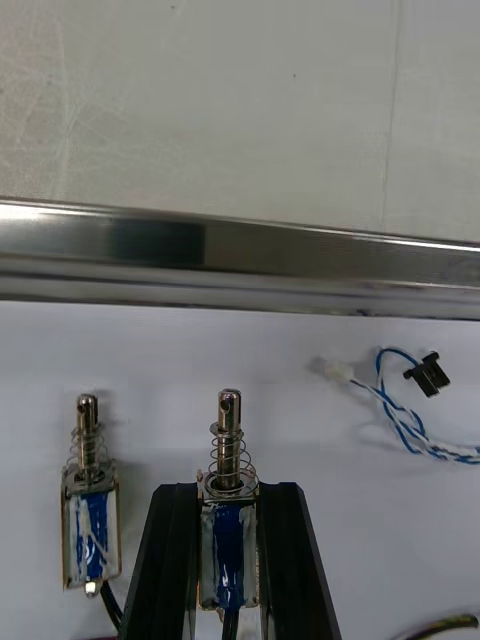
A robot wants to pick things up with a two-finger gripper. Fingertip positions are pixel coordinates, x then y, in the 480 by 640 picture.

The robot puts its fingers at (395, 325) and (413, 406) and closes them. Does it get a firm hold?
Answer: Yes

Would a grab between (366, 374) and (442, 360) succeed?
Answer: Yes

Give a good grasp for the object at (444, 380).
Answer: [[367, 396], [449, 342]]

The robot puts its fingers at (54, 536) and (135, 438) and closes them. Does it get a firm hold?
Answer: No

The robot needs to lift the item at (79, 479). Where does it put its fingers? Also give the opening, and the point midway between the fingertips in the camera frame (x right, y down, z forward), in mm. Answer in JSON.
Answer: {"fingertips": [[25, 494], [159, 481]], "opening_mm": 38, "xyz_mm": [-40, 52, 115]}

